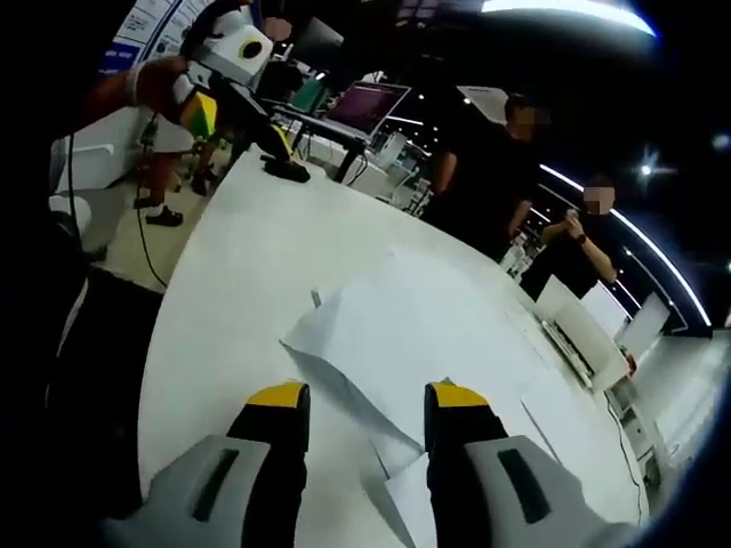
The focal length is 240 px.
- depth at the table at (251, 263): 0.190 meters
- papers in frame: yes
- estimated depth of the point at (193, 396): 0.085 meters
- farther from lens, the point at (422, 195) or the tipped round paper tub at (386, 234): can't see any tipped round paper tub
